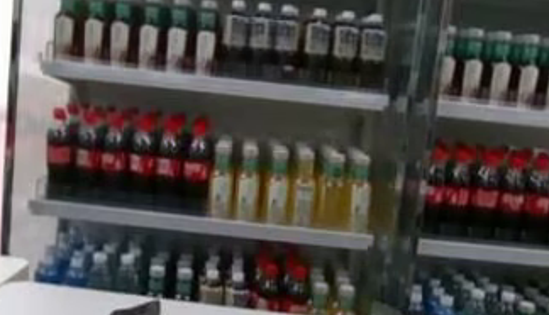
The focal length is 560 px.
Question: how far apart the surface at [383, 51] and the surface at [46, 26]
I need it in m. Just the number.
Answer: 0.90

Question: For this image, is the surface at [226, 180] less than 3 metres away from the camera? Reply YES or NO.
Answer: YES

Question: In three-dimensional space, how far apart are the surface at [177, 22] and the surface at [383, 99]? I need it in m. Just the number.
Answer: 0.57

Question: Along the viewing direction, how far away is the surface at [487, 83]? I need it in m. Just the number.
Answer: 1.53

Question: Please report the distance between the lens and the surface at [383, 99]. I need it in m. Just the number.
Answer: 1.47

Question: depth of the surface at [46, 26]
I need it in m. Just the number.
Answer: 1.46

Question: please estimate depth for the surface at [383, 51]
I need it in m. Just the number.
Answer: 1.50

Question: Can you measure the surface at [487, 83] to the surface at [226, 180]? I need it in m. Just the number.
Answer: 0.73

